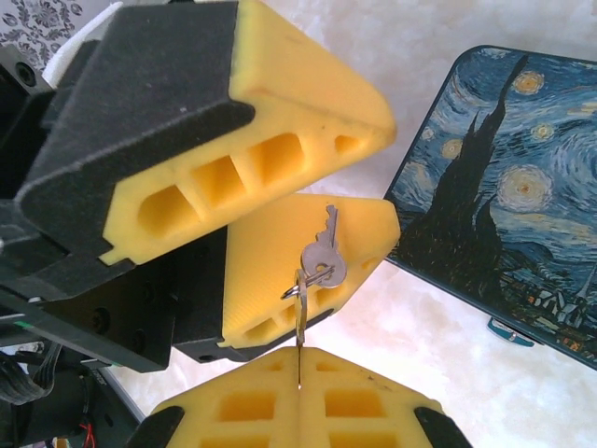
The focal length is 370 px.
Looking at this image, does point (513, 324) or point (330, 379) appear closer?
point (330, 379)

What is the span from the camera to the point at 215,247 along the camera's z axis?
122 mm

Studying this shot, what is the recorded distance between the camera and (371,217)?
11.6cm

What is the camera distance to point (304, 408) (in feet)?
0.21

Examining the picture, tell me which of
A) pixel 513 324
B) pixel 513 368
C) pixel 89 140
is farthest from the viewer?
pixel 513 368

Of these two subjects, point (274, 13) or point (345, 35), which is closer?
point (274, 13)

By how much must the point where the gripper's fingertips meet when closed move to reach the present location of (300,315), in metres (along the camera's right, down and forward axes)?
(0.000, -0.011, 0.008)

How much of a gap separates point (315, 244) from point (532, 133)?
0.449ft

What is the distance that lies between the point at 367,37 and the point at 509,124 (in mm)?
185

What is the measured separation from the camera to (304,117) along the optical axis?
0.209ft

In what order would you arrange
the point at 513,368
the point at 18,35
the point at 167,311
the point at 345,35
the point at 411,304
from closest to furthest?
the point at 167,311, the point at 513,368, the point at 411,304, the point at 345,35, the point at 18,35

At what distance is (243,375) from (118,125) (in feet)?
0.17

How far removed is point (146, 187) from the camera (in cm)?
6.1

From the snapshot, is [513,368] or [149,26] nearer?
[149,26]

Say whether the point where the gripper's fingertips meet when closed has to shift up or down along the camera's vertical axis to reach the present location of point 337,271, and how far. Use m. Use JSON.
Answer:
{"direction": "up", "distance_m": 0.023}

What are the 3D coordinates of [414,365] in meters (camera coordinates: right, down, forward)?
(0.079, 0.094, 0.249)

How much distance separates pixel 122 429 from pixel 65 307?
34.0 cm

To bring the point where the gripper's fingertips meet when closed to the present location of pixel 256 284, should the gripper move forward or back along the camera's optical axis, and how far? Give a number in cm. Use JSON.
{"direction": "forward", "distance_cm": 1.8}

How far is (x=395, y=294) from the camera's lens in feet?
0.87

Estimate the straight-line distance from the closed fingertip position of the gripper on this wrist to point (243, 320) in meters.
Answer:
0.02

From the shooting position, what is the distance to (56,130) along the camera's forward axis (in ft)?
0.20

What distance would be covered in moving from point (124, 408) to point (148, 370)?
12.05 inches

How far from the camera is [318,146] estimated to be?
7.0cm

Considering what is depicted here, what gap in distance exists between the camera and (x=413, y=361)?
25.0 cm

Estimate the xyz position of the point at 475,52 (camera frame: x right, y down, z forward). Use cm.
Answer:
(9.6, -9.5, 19.8)

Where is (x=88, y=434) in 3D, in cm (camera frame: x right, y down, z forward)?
(-20.9, 20.5, 36.1)

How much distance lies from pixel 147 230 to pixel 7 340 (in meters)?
0.06
